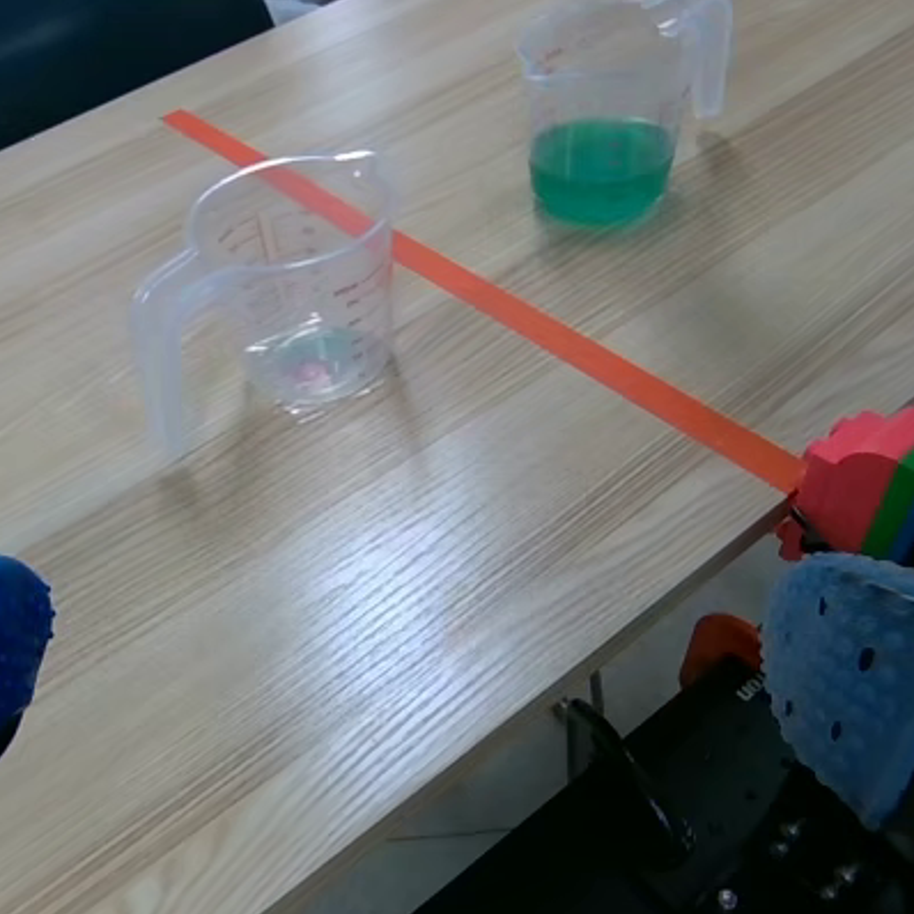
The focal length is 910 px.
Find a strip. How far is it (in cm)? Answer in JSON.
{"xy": [699, 421], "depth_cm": 39.0}
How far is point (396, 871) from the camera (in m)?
1.021
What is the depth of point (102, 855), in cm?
30.4
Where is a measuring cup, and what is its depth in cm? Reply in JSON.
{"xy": [299, 288], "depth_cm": 37.4}
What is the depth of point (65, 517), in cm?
40.9
